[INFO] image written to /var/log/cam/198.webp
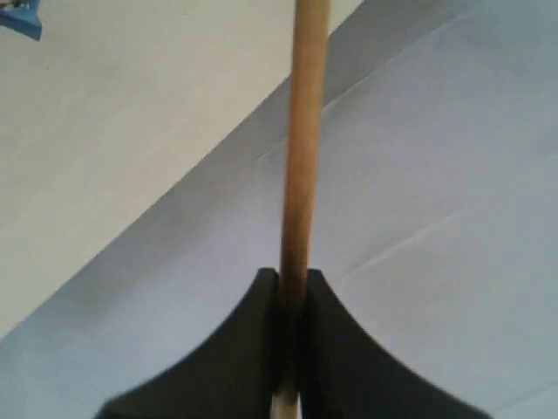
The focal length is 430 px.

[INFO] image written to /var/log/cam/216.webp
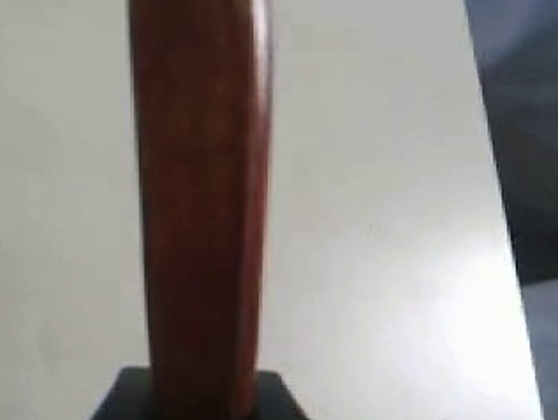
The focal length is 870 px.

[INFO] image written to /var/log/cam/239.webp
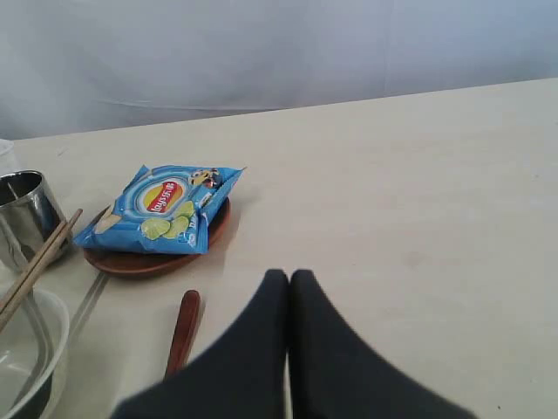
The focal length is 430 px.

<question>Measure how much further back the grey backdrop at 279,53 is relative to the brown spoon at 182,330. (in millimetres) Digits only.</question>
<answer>566</answer>
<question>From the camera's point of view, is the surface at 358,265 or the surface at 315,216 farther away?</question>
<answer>surface at 315,216</answer>
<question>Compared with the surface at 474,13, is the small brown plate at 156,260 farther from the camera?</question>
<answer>nope</answer>
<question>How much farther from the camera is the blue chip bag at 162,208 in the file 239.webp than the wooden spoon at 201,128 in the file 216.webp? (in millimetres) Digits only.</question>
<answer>344</answer>
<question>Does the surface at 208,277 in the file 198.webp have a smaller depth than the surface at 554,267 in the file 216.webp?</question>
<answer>yep</answer>
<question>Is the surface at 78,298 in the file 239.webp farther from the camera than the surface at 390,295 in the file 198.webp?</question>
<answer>nope</answer>
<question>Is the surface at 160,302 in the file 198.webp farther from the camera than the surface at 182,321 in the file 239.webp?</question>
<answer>yep</answer>
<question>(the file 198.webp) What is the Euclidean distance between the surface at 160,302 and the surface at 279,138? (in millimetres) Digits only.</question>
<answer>374</answer>
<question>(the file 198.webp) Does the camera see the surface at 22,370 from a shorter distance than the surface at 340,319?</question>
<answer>nope</answer>
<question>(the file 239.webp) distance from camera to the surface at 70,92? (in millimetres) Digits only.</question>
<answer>977</answer>
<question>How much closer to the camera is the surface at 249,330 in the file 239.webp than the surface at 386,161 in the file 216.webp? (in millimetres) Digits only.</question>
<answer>474</answer>
